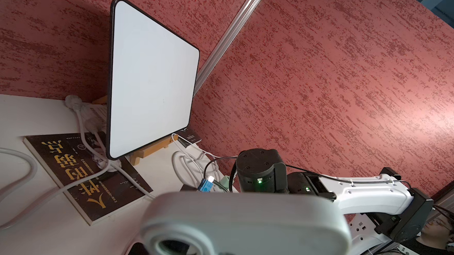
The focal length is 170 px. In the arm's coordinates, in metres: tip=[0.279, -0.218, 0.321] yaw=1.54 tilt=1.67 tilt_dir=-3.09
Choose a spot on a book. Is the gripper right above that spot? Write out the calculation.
Book: pixel (107, 194)
Going straight down, the gripper lands: below the picture
Offset right in the picture ≈ -0.134 m
Offset up in the picture ≈ 0.235 m
Picture right, in the arm's axes = (cos(yaw), sin(yaw)) = (cos(1.54), sin(1.54)) = (0.031, 1.000)
Picture up, in the arm's axes = (-sin(yaw), cos(yaw)) = (-1.000, 0.031)
Move = offset right · picture right + offset up · picture up = -0.134 · (0.031, 1.000) + 0.235 · (-1.000, 0.031) = (-0.239, -0.127) m
Goal = tip + move = (0.279, -0.218) + (-0.239, -0.127) = (0.040, -0.345) m
Distance to move = √((-0.239)² + (-0.127)²) = 0.271 m
Lined up (within 0.02 m)? 0.271 ≥ 0.02, so no
